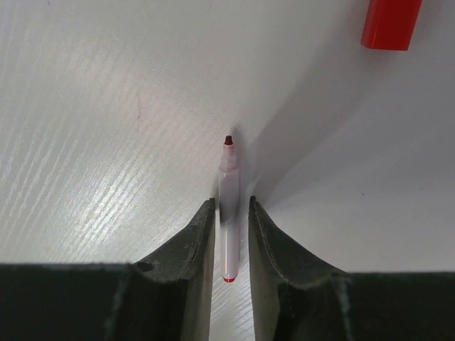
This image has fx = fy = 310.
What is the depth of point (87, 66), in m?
0.127
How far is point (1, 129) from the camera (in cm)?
15.1
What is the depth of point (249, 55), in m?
0.115
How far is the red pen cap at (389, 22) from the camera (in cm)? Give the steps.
Actual span ≈ 1.5 cm
Opposite edges: (366, 17), (414, 28)
Span in pixels = √((414 - 366)² + (28 - 17)²) = 49 px
Depth = focal length × actual span / span in pixels = 310 × 1.5 / 49 = 9.5 cm
